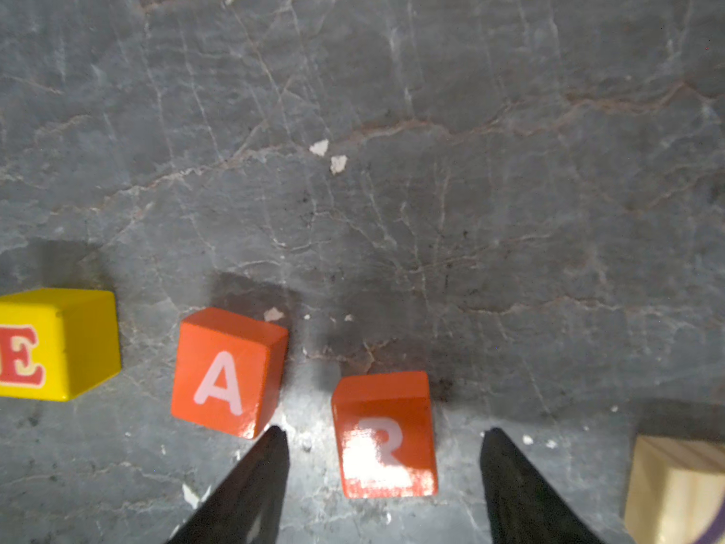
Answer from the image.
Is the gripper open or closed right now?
The gripper is open.

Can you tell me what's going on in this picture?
A gripper's two dark fingertips reach in over a cracked grey stone-like surface where several small colourful blocks, some with letters on them, are lying.

What left-right and up-down translation of the end effector aligns it with the bare-wood block at x=703, y=488, leaving depth alone? [centimetres] Roughly is fine.
Move the gripper 9 centimetres right and 0 centimetres down.

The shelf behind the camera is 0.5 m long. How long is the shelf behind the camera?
The shelf behind the camera is 0.5 m long.

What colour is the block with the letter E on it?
Yellow

